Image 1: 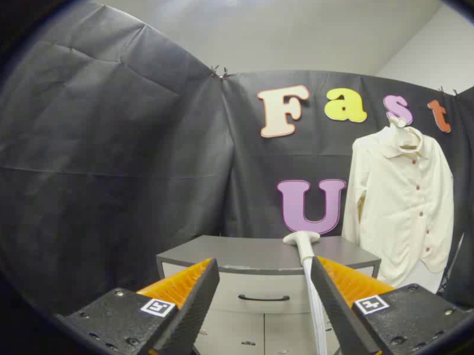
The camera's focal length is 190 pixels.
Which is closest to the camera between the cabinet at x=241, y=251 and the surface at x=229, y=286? Of the cabinet at x=241, y=251 and the surface at x=229, y=286, the camera is closer to the surface at x=229, y=286.
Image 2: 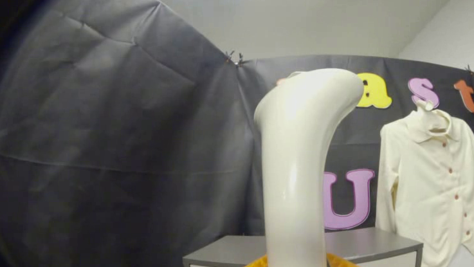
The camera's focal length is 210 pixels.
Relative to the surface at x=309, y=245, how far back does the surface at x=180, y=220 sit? How much farther the surface at x=180, y=220 is than the surface at x=309, y=245 from the camera: 48.1 cm.
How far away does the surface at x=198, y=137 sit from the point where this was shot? Along the camera's viewing axis, the surface at x=198, y=137 is 74.5 cm out.
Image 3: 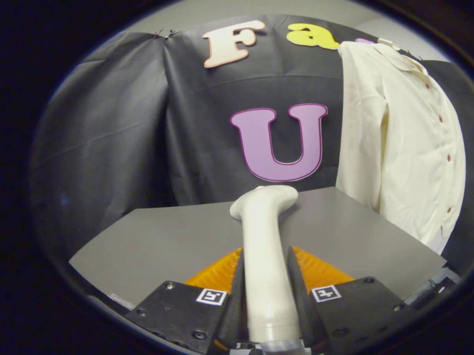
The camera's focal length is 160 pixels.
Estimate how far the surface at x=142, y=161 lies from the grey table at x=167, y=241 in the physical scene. A straight line from the grey table at x=167, y=241 to the surface at x=142, y=161 would be 30.7 cm long.
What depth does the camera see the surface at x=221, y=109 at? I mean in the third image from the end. The picture puts the surface at x=221, y=109 at a depth of 94.0 cm.
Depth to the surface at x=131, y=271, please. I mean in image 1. The camera sees the surface at x=131, y=271 at a depth of 47.8 cm.
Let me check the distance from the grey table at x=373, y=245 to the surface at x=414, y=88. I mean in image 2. The distance of the grey table at x=373, y=245 from the surface at x=414, y=88 is about 102.6 cm.
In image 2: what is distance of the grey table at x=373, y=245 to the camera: From the lens, the grey table at x=373, y=245 is about 31.8 cm away.
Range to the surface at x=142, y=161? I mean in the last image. From where the picture was taken, the surface at x=142, y=161 is about 40.5 cm away.
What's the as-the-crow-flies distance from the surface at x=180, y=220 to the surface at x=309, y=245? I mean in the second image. The estimated distance from the surface at x=309, y=245 to the surface at x=180, y=220 is 57.1 cm.
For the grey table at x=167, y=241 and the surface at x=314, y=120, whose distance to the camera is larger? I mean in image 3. Ranking the grey table at x=167, y=241 and the surface at x=314, y=120 by depth, the farther comes out as the surface at x=314, y=120.
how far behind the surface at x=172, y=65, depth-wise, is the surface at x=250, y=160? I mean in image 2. The distance from the camera to the surface at x=250, y=160 exceeds that to the surface at x=172, y=65 by 17.7 cm.
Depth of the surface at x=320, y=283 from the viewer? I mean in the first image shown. The surface at x=320, y=283 has a depth from the camera of 10.5 cm.
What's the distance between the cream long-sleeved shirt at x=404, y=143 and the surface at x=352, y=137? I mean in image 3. A straight line from the cream long-sleeved shirt at x=404, y=143 to the surface at x=352, y=137 would be 9.3 cm long.
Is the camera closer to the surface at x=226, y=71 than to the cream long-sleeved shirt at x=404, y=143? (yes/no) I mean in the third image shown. No
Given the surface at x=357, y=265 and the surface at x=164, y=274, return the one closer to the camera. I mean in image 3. Of the surface at x=357, y=265 and the surface at x=164, y=274, the camera is closer to the surface at x=357, y=265.
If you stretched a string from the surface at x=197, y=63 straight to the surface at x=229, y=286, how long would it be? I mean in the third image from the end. Measured in 3D, the distance from the surface at x=197, y=63 to the surface at x=229, y=286 is 101.6 cm.
